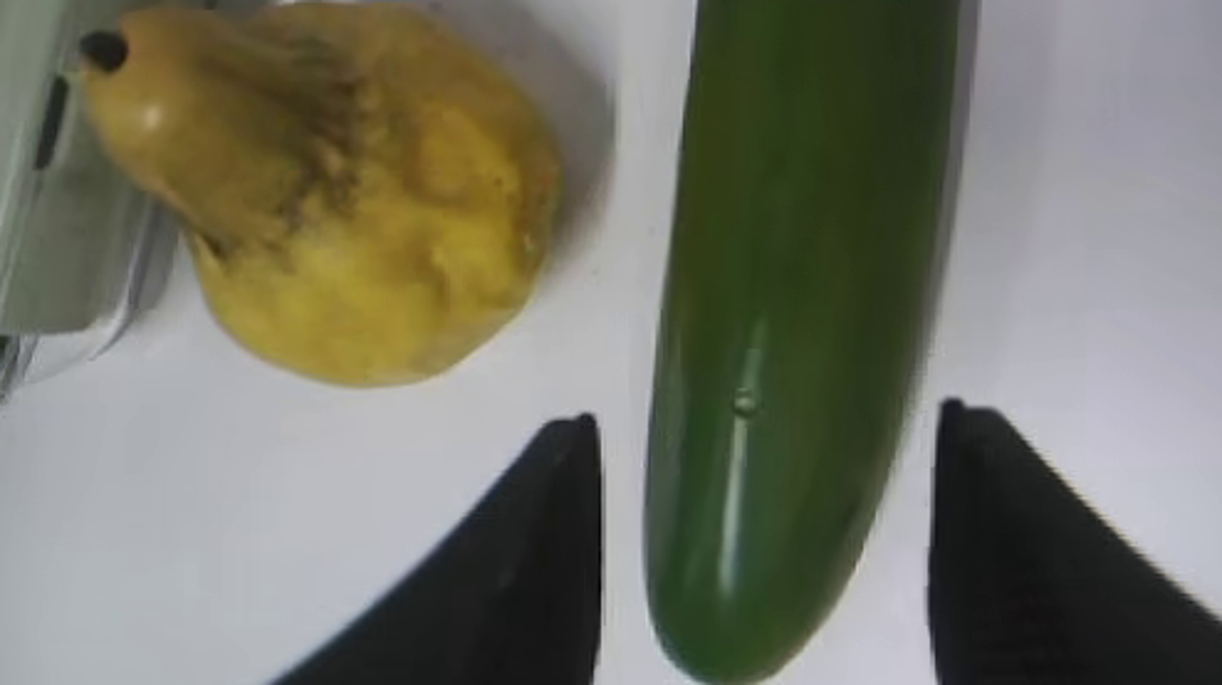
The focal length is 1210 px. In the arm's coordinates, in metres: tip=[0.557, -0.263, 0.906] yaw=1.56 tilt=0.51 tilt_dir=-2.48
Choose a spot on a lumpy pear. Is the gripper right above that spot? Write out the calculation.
Lumpy pear: at (352, 184)
Where the gripper would land: (950, 336)
Gap right in the picture ≈ -0.089 m
Gap up in the picture ≈ 0.030 m
Picture right, in the arm's axes = (cos(yaw), sin(yaw)) = (cos(1.56), sin(1.56)) = (0.011, 1.000)
Picture up, in the arm's axes = (-sin(yaw), cos(yaw)) = (-1.000, 0.011)
Move = gap right × picture right + gap up × picture up = -0.089 × (0.011, 1.000) + 0.030 × (-1.000, 0.011) = (-0.031, -0.089) m
New position = tip + move = (0.557, -0.263) + (-0.031, -0.089) = (0.526, -0.352) m
Distance to move = √((-0.031)² + (-0.089)²) = 0.094 m
Lined up (within 0.02 m)? 0.094 ≥ 0.02, so no
